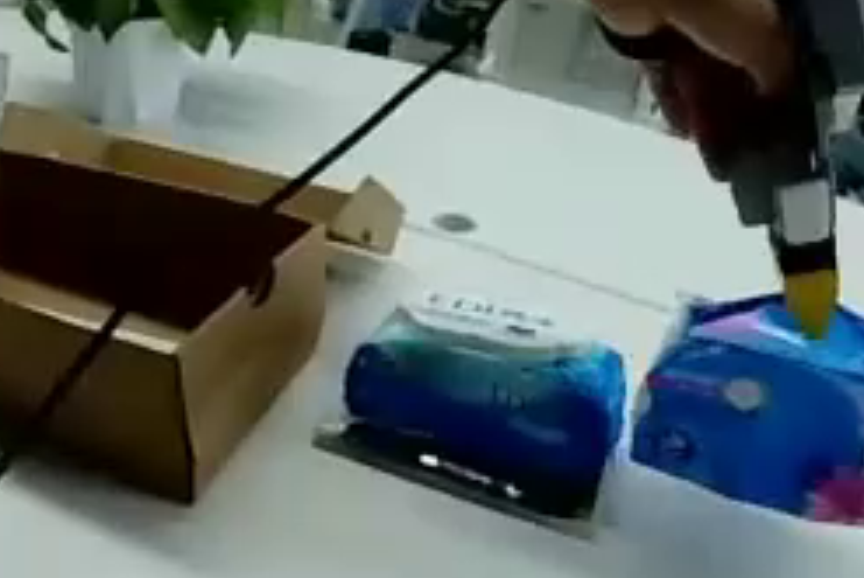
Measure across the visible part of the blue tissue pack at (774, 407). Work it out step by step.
True size ~ 9.1 cm
Edge pixels: (756, 502), (792, 316)
Apparent size = sqrt((792 - 756)**2 + (502 - 316)**2) = 189 px
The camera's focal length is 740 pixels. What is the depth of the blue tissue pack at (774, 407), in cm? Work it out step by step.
Distance = focal length * true size / apparent size = 740 * 9.1 / 189 = 35.6 cm
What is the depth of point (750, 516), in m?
0.415
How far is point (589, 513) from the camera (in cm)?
39.0
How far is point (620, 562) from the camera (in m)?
0.366
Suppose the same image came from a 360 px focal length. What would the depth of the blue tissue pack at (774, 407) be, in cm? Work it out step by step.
Distance = focal length * true size / apparent size = 360 * 9.1 / 189 = 17.3 cm
